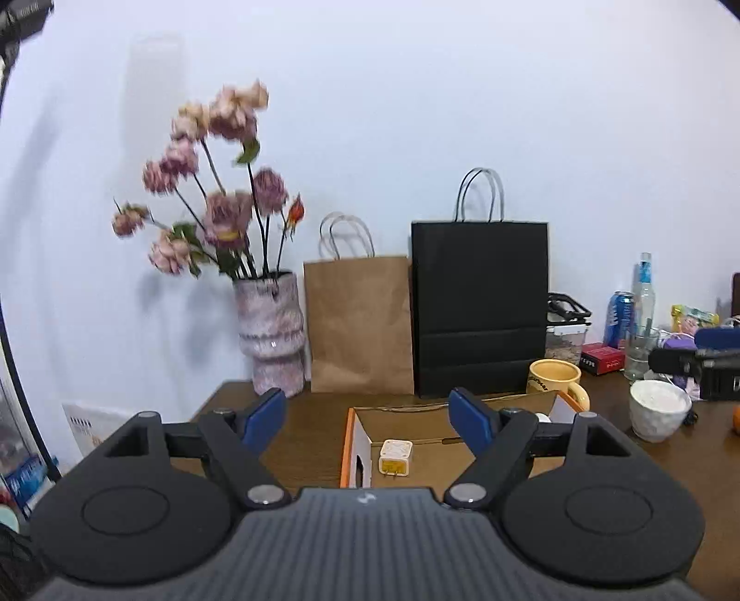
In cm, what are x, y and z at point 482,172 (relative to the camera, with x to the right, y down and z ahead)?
(23.6, -28.2, 65.2)

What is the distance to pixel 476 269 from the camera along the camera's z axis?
592 mm

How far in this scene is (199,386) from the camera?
0.79 m

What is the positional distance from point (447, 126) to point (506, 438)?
697 mm

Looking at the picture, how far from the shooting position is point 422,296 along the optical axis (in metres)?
0.61

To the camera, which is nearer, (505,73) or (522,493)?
(522,493)

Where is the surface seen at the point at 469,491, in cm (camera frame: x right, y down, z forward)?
(2.0, 3.7, 6.0)

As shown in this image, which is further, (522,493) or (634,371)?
(634,371)

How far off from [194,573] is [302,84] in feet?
2.57

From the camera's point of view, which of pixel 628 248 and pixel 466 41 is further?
pixel 628 248

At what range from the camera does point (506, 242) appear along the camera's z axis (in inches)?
22.78

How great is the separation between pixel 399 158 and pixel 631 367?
0.68m

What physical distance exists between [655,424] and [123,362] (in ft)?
3.94

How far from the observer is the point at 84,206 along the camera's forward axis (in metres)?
0.68

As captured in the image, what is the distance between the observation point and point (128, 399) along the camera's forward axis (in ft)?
2.67

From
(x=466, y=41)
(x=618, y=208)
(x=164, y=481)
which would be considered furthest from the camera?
(x=618, y=208)

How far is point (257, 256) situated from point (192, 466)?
1.372 ft

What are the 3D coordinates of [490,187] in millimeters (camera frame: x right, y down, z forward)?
(253, -253, 658)

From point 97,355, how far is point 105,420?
0.752 feet

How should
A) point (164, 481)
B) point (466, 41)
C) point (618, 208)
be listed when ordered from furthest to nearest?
point (618, 208), point (466, 41), point (164, 481)

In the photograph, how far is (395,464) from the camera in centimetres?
42.0

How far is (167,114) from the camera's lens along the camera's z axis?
0.63m

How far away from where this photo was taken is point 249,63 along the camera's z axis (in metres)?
0.60
